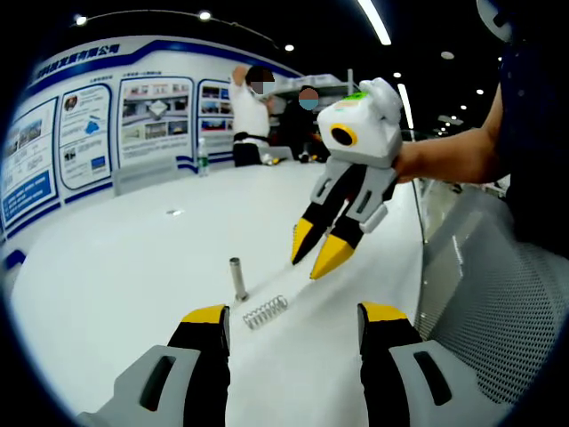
Along the camera's viewing axis, point (x=225, y=115) is 219.5 centimeters out.
Of point (x=264, y=159) and point (x=171, y=309), the more remote from the camera is point (x=264, y=159).
Measured point to point, point (x=138, y=226) and point (x=184, y=203) are 19.4 centimeters apart.
